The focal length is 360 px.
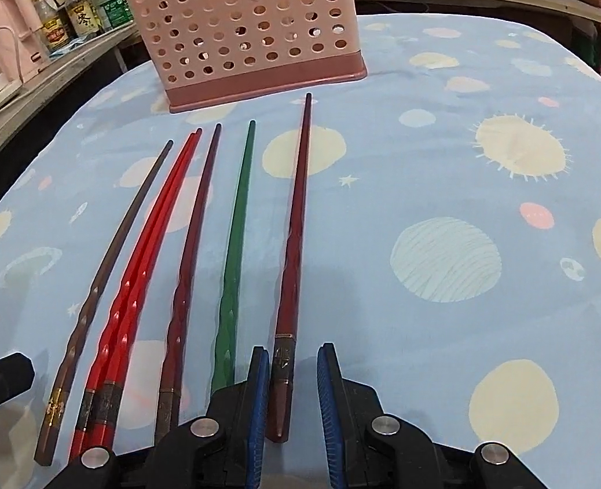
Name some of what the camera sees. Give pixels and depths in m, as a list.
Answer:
- tablecloth [521, 227]: 0.147 m
- pink perforated holder [244, 36]: 0.252 m

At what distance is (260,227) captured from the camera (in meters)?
0.180

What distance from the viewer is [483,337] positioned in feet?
0.389

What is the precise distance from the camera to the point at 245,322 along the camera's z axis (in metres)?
0.144

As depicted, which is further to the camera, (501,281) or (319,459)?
(501,281)

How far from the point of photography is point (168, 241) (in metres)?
0.187

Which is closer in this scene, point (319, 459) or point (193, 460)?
point (193, 460)

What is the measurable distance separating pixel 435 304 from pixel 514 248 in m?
0.049

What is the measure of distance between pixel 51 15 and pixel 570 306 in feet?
4.056

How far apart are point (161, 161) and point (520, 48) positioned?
386 mm

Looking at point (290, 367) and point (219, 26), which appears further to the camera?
point (219, 26)

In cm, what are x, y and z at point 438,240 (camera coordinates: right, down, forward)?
(6.2, -0.2, 15.2)

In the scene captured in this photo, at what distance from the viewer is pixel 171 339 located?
0.141 metres

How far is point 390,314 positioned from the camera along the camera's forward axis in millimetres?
134

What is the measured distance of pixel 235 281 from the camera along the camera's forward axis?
0.514 ft

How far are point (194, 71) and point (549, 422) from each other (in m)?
0.335

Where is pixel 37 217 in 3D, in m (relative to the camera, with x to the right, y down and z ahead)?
(-0.227, -0.028, 0.250)

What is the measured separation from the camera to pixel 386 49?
320 mm
